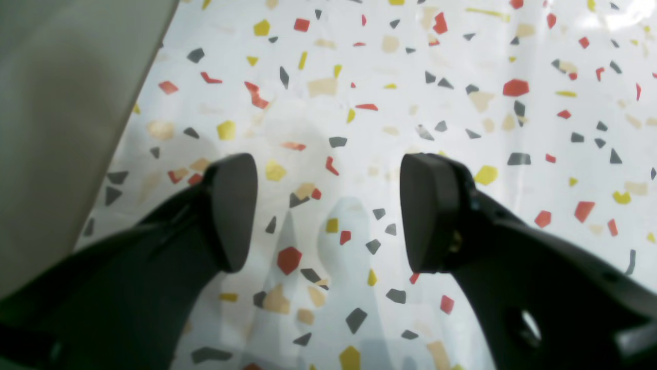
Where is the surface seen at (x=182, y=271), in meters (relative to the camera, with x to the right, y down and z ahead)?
(-0.040, 0.022, 0.073)

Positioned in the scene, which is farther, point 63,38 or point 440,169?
point 63,38

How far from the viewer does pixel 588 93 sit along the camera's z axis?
17.5 centimetres

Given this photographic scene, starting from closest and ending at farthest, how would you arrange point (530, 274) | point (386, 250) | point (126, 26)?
point (530, 274) < point (386, 250) < point (126, 26)

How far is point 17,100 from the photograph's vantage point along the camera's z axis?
171mm

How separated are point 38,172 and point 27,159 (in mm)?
11

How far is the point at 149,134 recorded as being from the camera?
158 mm

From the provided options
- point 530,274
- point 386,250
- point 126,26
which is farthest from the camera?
point 126,26

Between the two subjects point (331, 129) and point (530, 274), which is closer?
point (530, 274)

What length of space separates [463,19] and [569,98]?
0.278ft

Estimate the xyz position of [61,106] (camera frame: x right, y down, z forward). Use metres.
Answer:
(-0.169, -0.051, 0.170)

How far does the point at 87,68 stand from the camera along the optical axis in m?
0.17

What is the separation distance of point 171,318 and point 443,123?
16.5 centimetres

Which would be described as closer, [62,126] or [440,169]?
[440,169]

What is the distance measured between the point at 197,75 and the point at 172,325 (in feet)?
0.49

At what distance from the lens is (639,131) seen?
17.0 centimetres

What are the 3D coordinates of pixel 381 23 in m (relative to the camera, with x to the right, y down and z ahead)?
(0.032, -0.109, 0.185)

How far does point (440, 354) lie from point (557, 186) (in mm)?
118

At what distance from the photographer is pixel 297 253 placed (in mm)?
156

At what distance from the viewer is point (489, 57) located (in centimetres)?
18.0

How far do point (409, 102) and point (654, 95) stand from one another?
0.523 feet

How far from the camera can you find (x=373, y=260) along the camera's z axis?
6.12 inches

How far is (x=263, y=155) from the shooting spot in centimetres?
16.6
